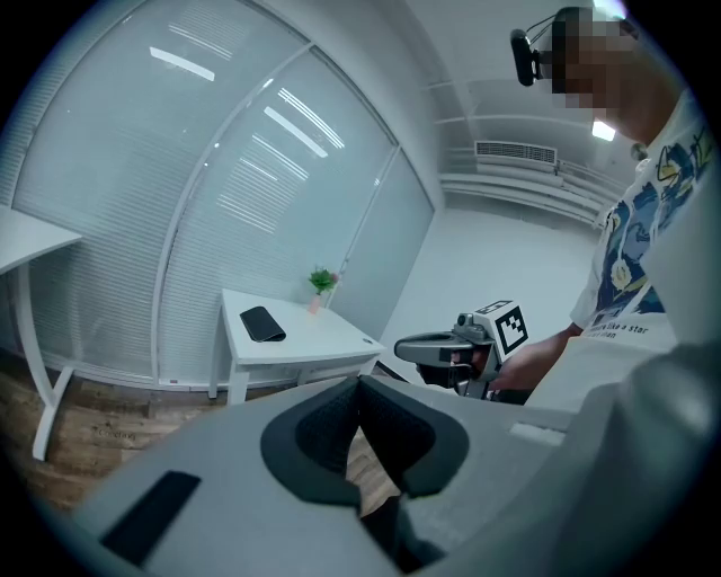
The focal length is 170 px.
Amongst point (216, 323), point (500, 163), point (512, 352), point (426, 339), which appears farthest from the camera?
point (500, 163)

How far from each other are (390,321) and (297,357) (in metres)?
1.789

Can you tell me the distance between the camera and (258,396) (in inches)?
41.79

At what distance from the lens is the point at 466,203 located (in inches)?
84.68

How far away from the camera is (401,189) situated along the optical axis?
1614 mm

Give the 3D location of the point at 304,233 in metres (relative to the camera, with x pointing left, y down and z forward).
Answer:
(0.374, -0.360, 1.078)

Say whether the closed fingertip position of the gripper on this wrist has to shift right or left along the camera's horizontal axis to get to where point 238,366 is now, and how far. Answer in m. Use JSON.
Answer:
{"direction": "left", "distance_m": 0.386}

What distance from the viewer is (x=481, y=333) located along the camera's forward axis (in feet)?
0.657

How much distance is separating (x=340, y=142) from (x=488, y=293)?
2.167m

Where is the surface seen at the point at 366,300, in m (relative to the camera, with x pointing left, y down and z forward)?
(-0.063, 0.133, 1.740)

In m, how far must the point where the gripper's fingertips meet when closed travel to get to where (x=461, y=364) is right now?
0.172

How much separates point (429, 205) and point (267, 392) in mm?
2759

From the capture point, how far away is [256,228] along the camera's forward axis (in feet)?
2.812

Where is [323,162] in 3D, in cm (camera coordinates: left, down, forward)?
(24.9, -84.7, 98.9)

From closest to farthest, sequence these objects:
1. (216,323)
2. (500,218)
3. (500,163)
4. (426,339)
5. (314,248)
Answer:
(426,339) < (216,323) < (314,248) < (500,163) < (500,218)

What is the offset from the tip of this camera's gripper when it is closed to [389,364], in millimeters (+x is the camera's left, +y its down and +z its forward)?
(-399, 1046, 2167)

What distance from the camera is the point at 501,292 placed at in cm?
169.5

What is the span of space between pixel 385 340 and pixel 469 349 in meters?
2.112

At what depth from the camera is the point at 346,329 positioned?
1.084 meters

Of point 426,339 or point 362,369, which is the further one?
point 362,369

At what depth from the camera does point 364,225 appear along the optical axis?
1419 mm

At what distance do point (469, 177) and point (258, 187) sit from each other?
237.1cm

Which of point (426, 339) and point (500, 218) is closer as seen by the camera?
point (426, 339)

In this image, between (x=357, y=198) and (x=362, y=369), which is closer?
(x=362, y=369)

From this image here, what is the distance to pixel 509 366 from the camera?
19.2cm

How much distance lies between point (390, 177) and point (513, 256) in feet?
5.830

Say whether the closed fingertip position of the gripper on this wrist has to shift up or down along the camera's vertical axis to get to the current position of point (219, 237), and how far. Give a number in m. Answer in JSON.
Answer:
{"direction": "up", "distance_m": 0.321}
